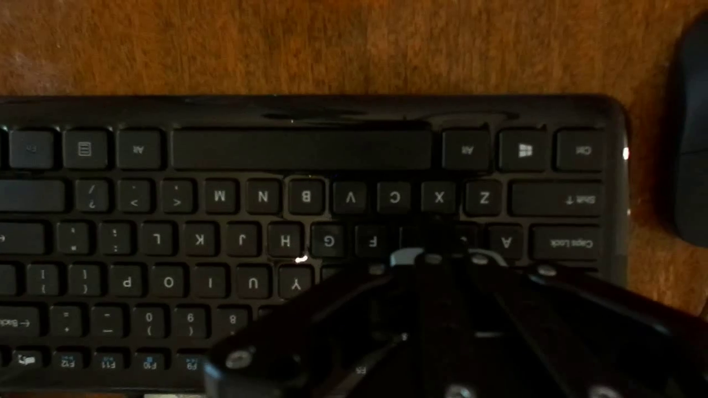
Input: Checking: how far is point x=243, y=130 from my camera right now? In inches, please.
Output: 6.8 inches
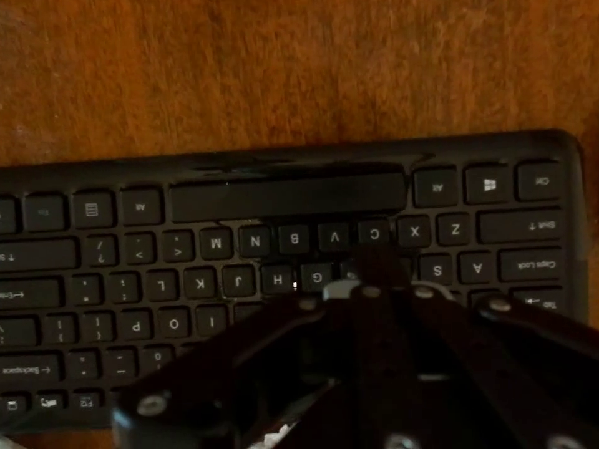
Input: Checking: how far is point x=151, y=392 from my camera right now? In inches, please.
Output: 3.4 inches
